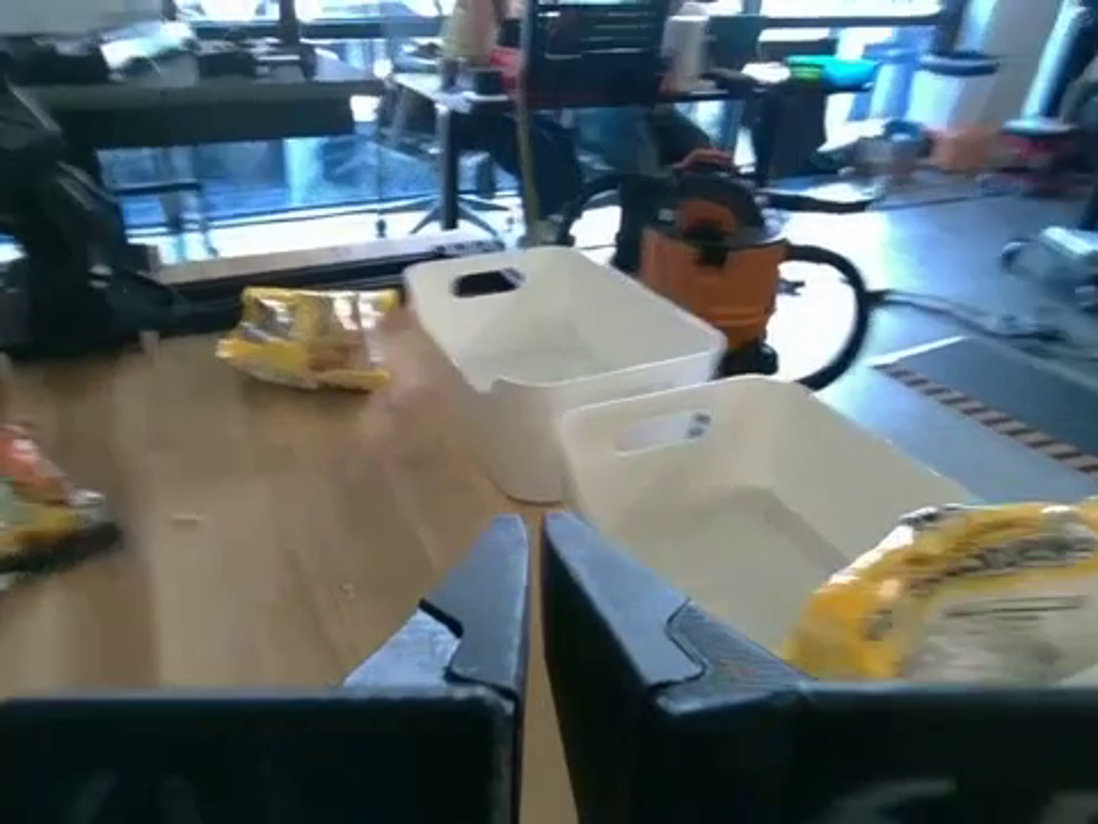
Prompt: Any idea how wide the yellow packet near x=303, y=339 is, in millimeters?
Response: 104

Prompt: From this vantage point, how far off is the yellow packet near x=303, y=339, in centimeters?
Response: 53.0

